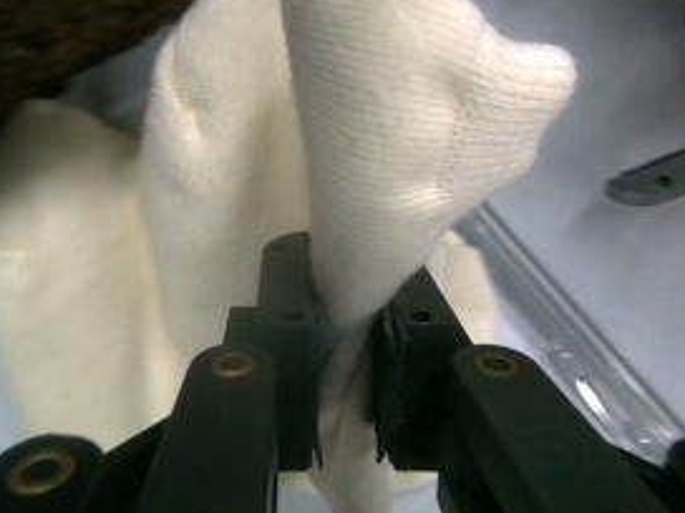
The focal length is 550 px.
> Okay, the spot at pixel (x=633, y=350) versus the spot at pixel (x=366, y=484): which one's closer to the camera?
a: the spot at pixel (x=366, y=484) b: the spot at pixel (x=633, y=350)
a
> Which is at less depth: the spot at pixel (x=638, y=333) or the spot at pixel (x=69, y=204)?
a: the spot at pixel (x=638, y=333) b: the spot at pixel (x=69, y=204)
b
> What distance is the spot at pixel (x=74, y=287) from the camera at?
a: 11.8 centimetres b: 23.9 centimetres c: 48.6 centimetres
a
